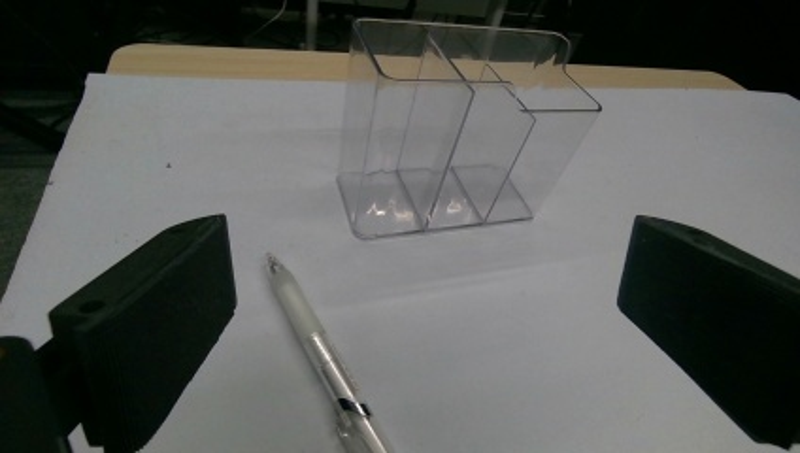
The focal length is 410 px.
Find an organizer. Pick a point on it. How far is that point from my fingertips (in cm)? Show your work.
Where the fingertips would meet: at (434, 253), depth ≈ 11.4 cm
Organizer: at (470, 116), depth ≈ 19.6 cm
Ahead = object depth - fingertip depth = 19.6 - 11.4 = 8.2 cm
Right of the fingertips ≈ 2.4 cm
Down from the fingertips ≈ -6.0 cm
Total distance = sqrt(ahead^2 + right^2 + down^2) = sqrt(8.2^2 + 2.4^2 + (-6.0)^2) = 10.4 cm
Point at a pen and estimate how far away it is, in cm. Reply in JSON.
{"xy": [359, 435], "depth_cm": 16.7}
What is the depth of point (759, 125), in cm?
45.9
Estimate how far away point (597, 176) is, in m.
0.328
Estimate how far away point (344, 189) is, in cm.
25.4
